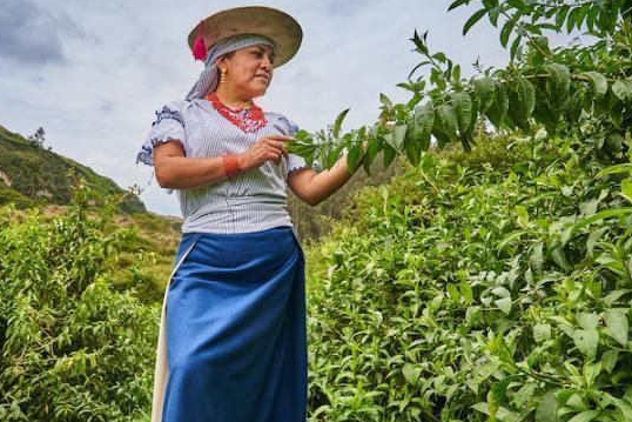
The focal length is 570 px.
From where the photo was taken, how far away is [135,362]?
3935mm

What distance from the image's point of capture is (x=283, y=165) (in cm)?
213

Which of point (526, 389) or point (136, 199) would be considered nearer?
point (526, 389)

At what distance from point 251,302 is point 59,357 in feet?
7.07

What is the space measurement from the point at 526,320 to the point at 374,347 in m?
1.23

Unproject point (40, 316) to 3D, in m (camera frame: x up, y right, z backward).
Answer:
(-0.63, -1.63, -3.32)

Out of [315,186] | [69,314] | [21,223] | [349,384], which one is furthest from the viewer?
[21,223]

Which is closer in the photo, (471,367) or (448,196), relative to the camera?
(471,367)

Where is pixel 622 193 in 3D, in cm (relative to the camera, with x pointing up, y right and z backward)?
(4, 74, -137)

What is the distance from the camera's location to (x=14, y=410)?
314cm

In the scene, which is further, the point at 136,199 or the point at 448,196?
the point at 136,199

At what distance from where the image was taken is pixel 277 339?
1990 mm

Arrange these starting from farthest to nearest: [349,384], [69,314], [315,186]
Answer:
[69,314] > [349,384] > [315,186]

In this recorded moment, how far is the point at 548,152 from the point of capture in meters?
3.24

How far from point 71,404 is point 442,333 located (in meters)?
2.31

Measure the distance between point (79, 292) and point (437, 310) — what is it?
7.51 ft

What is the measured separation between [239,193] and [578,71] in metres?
1.09

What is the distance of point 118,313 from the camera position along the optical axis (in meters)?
3.71

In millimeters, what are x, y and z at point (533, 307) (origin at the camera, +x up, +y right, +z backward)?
(-269, 608, -1586)

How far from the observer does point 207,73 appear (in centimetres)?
214

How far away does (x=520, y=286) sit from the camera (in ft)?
6.45

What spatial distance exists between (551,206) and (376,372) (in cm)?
130

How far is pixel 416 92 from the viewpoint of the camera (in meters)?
1.31
